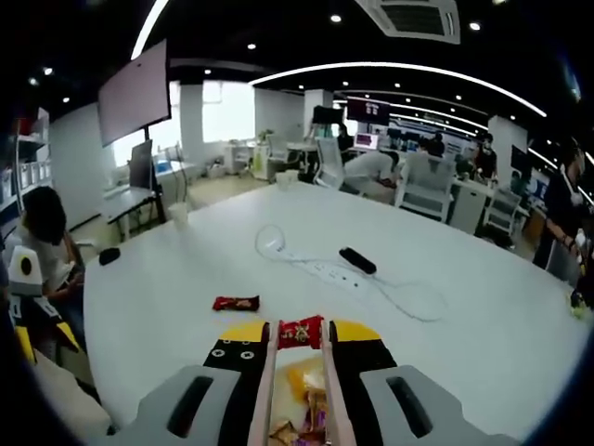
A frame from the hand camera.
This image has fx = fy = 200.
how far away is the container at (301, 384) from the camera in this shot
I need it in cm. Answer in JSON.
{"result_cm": 21.5}
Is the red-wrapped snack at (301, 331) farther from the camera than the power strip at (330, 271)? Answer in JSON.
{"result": false}
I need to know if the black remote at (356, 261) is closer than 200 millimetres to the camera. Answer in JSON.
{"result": false}
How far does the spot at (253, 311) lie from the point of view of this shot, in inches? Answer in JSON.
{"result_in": 14.0}
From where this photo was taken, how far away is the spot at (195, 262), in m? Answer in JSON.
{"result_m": 0.479}
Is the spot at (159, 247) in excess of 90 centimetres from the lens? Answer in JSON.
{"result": false}
